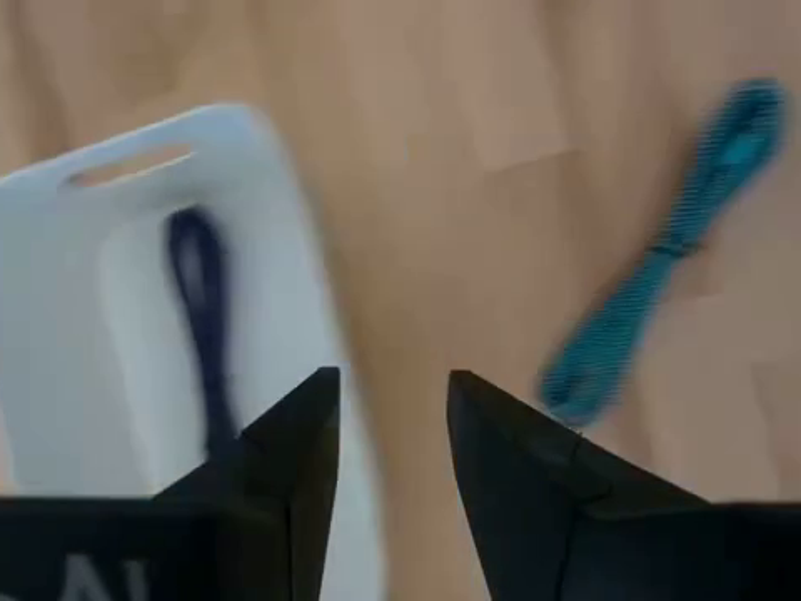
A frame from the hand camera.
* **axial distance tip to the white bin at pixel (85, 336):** 15.4 cm
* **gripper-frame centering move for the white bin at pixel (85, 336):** Left by 14.7 cm / down by 5.3 cm
